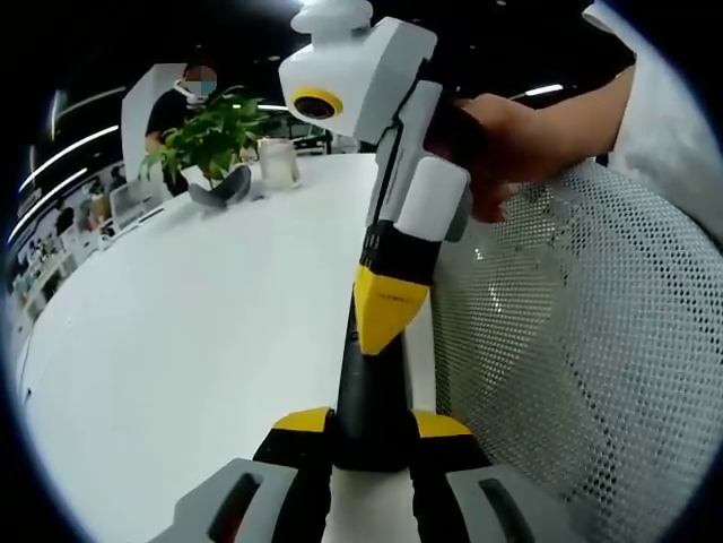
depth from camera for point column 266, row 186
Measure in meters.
0.529 m
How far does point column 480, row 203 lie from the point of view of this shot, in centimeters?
11.8 cm
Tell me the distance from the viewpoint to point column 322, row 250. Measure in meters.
0.278 m
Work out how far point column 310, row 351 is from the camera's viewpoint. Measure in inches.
6.4 in
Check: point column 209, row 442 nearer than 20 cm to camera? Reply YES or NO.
YES
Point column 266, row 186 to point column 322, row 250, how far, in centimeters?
39.9 cm
